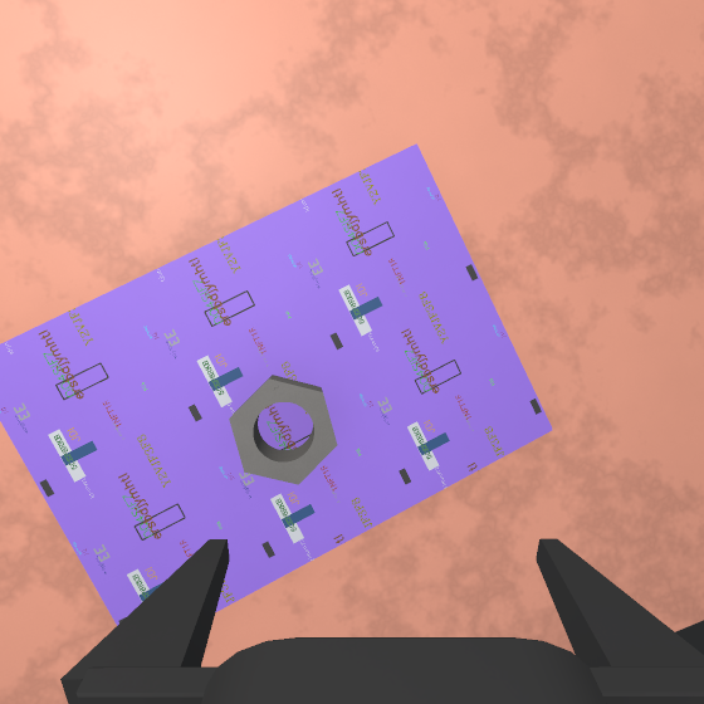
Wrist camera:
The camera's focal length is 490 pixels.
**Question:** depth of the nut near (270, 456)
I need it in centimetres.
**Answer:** Approx. 19.9 cm

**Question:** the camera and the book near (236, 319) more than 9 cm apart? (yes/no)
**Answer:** Yes

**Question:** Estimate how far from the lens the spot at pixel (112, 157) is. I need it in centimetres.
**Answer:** Approx. 21.4 cm

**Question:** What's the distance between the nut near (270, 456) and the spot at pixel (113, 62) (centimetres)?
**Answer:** Approx. 18.4 cm

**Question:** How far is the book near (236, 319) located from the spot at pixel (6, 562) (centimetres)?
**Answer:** Approx. 14.8 cm

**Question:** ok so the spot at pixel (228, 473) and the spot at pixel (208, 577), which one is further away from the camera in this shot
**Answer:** The spot at pixel (228, 473)

